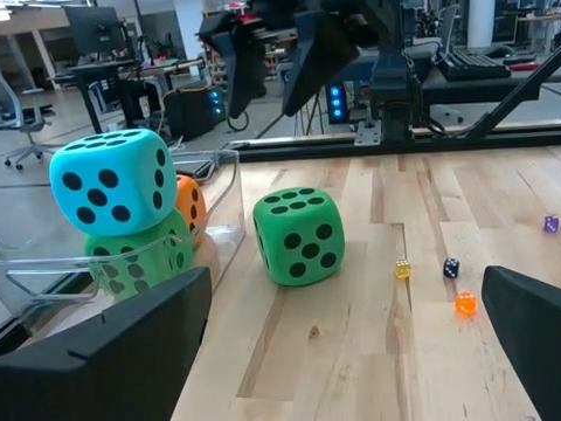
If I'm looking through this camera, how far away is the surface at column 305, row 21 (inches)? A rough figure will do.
Close to 11 in.

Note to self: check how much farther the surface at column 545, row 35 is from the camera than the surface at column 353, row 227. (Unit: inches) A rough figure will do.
by 151 in

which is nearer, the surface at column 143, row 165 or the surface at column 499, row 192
Looks like the surface at column 143, row 165.

